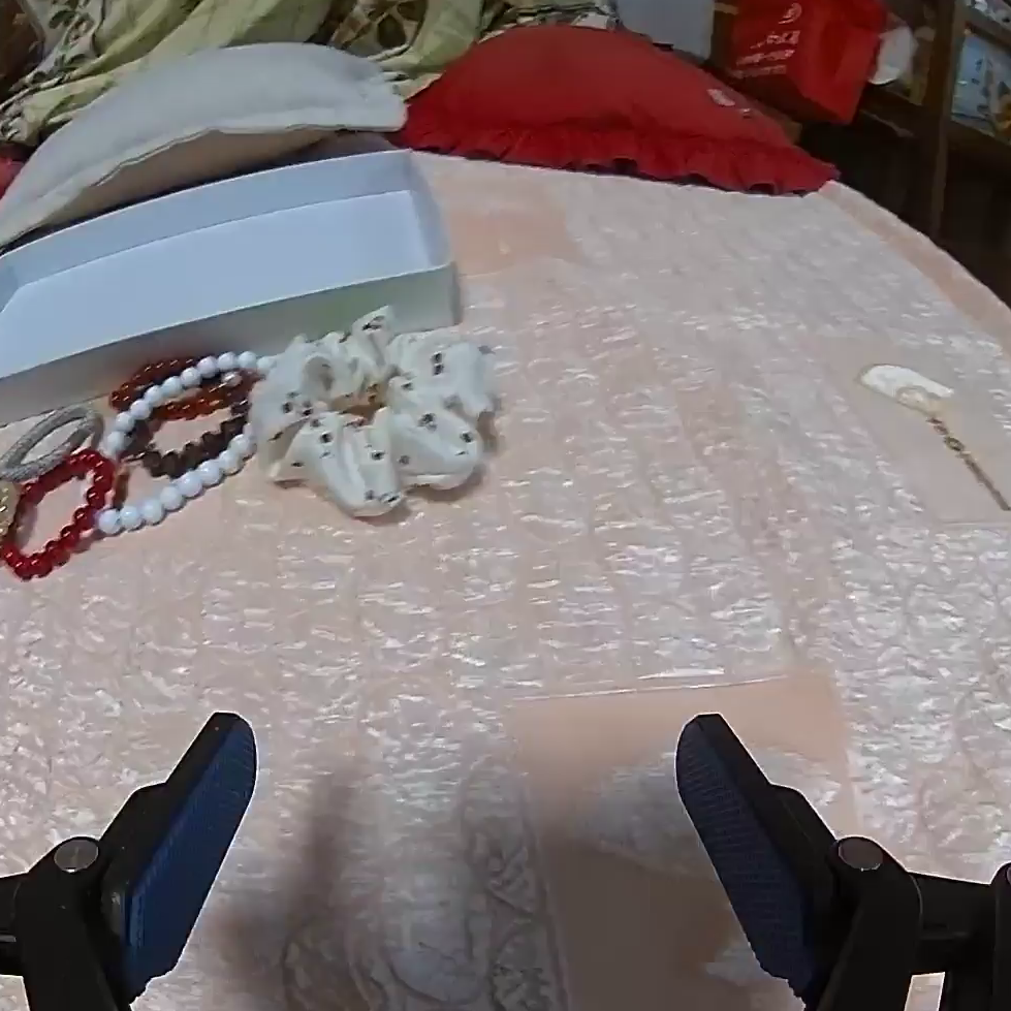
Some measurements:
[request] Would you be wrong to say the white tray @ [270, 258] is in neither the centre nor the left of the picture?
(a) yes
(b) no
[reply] (a)
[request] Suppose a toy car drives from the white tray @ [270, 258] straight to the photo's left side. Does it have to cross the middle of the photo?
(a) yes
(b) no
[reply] (b)
